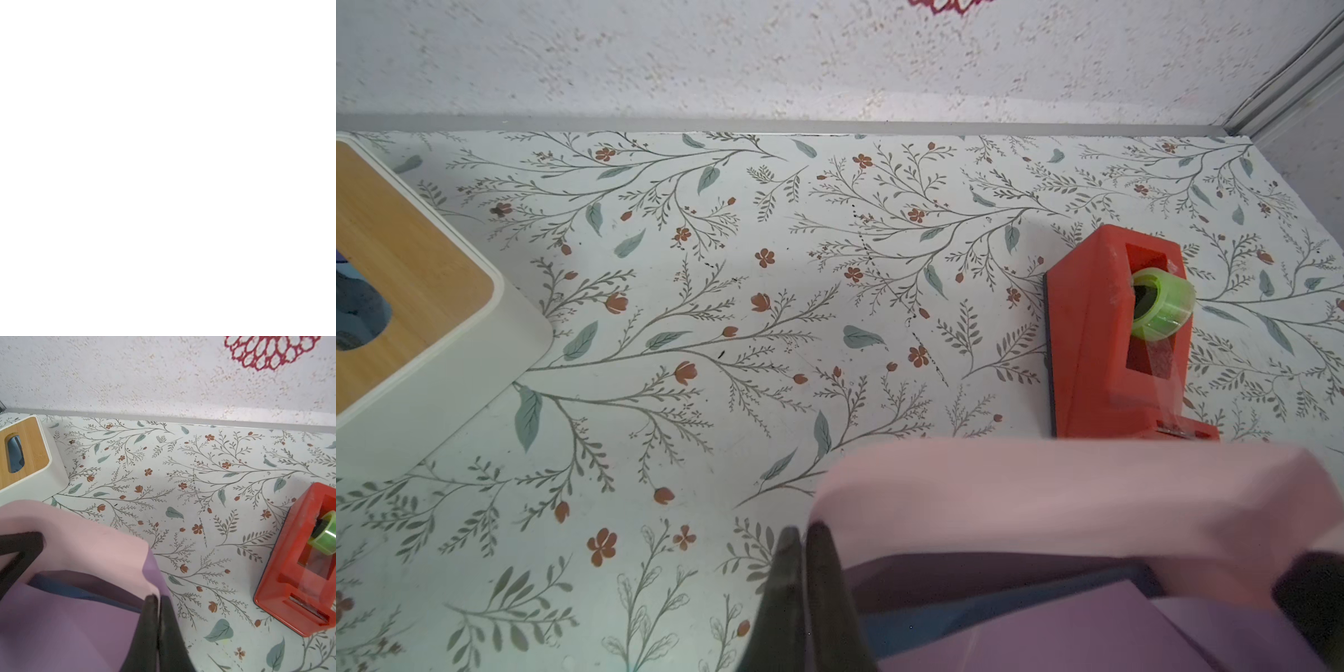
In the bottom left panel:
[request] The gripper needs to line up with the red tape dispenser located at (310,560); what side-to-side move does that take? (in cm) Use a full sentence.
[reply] Measured left/right from the fingertips, the red tape dispenser located at (310,560) sits 15.6 centimetres right.
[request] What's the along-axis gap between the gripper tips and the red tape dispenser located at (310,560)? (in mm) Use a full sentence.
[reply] Along the gripper's pointing direction, the red tape dispenser located at (310,560) lies ahead of the fingertips by 86 millimetres.
